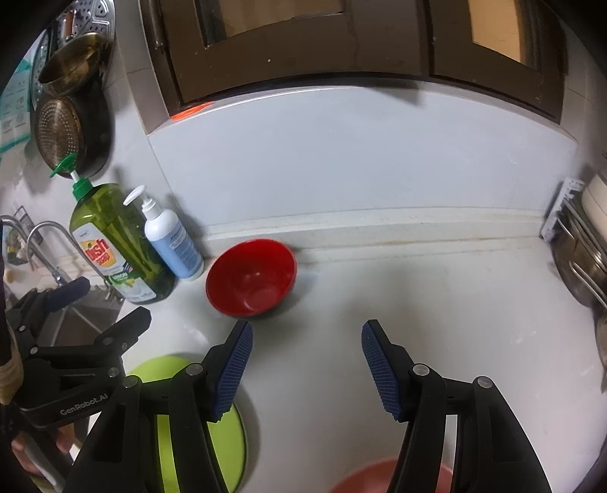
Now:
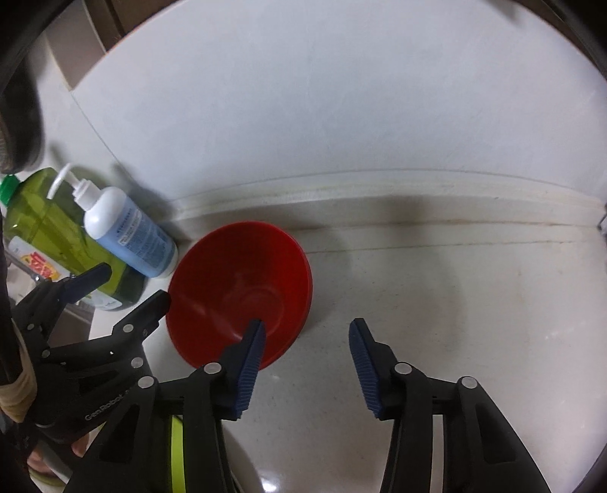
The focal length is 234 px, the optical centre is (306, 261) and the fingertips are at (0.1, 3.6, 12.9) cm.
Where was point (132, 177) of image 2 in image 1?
[179, 205]
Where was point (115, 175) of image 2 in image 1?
[167, 201]
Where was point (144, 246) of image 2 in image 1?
[185, 253]
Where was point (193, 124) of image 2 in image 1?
[232, 178]
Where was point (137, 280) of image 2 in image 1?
[168, 280]
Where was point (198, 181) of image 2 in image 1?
[227, 214]
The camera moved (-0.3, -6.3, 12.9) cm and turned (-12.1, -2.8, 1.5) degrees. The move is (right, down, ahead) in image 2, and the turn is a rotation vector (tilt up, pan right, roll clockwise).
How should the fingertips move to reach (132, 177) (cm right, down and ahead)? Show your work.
In image 1: (179, 205)
Lens distortion: too large to triangulate
Estimated depth ~ 19.5 cm
Right of the camera ~ -19.5 cm
Down from the camera ~ -9.4 cm
From the fingertips = (right, down, depth) - fingertips = (-19.5, -9.4, 19.5) - (0.1, 3.6, 12.9) = (-19.6, -13.0, 6.6) cm
Would closing now pinch that exact spot? no
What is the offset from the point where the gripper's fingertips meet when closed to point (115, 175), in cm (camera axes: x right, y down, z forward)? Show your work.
In image 1: (167, 201)
Lens distortion: too large to triangulate
Estimated depth ~ 18.6 cm
Right of the camera ~ -21.8 cm
Down from the camera ~ -9.8 cm
From the fingertips = (right, down, depth) - fingertips = (-21.8, -9.8, 18.6) - (0.1, 3.6, 12.9) = (-21.9, -13.4, 5.7) cm
Would closing now pinch that exact spot? no
